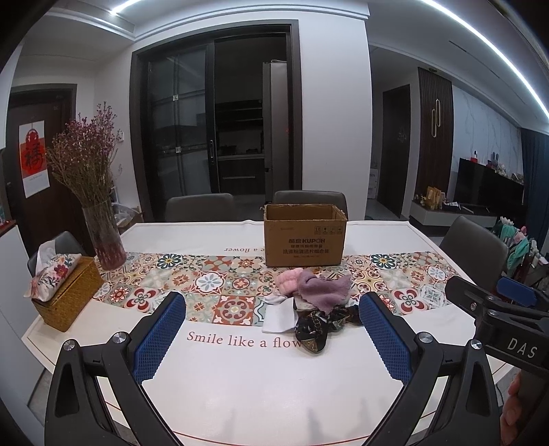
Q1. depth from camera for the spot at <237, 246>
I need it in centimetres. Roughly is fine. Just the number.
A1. 75

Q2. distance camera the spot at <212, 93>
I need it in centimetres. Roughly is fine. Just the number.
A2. 145

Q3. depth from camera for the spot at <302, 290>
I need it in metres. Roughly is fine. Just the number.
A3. 0.46

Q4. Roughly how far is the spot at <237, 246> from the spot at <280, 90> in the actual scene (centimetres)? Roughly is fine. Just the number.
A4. 151

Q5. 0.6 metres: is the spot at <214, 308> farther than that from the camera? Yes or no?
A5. No.

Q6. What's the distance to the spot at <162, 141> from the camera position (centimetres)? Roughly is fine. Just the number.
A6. 165

